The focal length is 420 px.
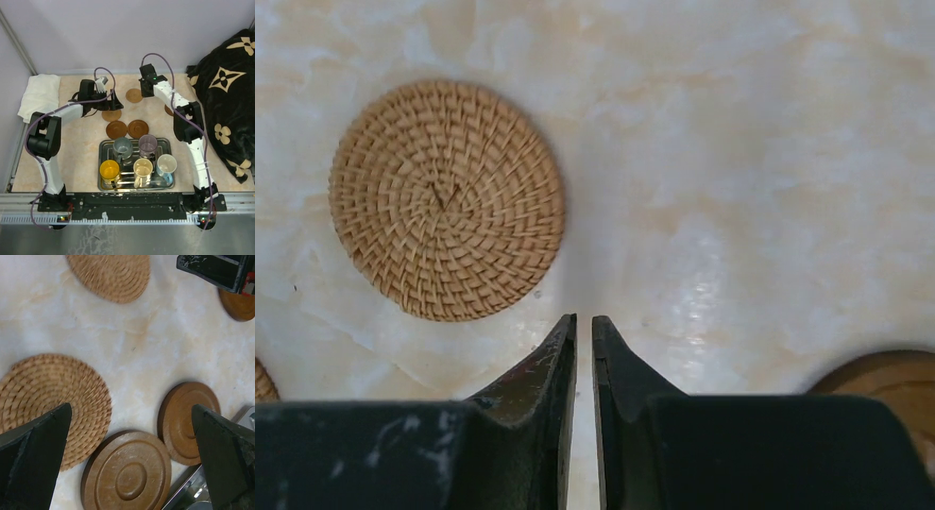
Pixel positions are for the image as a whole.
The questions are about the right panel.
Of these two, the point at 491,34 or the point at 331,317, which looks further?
the point at 331,317

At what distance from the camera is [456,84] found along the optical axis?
6.49 inches

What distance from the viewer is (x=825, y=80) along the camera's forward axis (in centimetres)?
16.4

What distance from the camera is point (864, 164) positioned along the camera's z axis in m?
0.171

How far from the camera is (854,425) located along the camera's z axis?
33 mm

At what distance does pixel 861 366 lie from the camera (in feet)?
0.601

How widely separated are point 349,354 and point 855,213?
23.4cm

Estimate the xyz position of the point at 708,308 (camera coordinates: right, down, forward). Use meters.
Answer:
(0.051, 0.022, 0.185)

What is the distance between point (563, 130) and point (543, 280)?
0.210ft

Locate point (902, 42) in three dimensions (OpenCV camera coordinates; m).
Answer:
(0.120, -0.085, 0.161)

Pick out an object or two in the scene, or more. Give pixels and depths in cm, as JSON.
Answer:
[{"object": "round woven straw coaster", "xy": [446, 200], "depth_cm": 17.1}, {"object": "smooth brown wooden coaster", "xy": [883, 388], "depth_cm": 18.1}]

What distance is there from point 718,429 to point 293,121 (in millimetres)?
205

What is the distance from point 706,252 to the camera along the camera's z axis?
180 mm

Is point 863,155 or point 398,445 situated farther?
point 863,155

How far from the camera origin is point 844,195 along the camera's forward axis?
174mm

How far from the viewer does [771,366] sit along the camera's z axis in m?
0.190

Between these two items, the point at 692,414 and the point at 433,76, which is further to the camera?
the point at 433,76

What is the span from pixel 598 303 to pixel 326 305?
123 millimetres
